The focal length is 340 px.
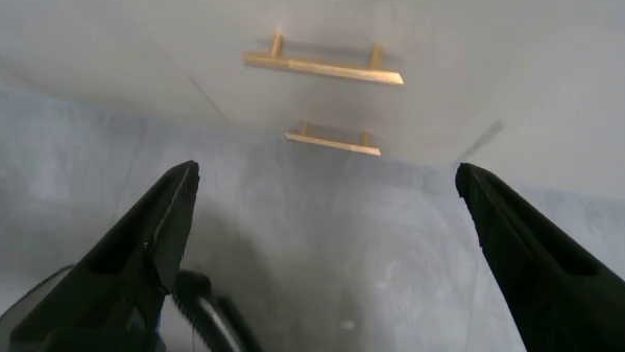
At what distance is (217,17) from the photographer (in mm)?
298

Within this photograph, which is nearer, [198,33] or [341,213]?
[198,33]

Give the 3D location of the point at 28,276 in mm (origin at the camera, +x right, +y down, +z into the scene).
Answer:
(-633, 224, 746)

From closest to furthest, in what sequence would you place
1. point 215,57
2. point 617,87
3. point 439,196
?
point 617,87 → point 215,57 → point 439,196

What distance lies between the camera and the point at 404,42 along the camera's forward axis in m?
0.276

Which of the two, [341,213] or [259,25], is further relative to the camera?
[341,213]

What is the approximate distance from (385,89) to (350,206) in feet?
1.176

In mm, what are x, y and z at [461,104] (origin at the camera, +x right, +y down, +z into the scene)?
(153, -73, 355)

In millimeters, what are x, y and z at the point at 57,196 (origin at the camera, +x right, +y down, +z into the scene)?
(-588, 48, 777)

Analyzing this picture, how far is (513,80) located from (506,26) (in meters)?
0.073

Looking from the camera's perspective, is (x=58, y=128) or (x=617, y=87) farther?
(x=58, y=128)

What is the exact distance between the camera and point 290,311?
674mm

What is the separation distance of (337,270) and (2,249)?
0.766 metres

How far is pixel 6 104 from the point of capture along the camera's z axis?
849 millimetres

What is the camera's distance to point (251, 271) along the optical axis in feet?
2.276

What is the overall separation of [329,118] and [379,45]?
0.187 meters

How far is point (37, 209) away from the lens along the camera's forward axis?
0.777 m

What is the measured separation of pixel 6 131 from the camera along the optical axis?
32.80 inches

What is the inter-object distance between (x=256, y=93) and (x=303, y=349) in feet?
1.631

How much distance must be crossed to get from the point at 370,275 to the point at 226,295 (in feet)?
0.965

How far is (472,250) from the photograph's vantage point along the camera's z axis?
25.26 inches

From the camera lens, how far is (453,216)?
65.3cm

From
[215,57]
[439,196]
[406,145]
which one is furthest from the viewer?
[439,196]
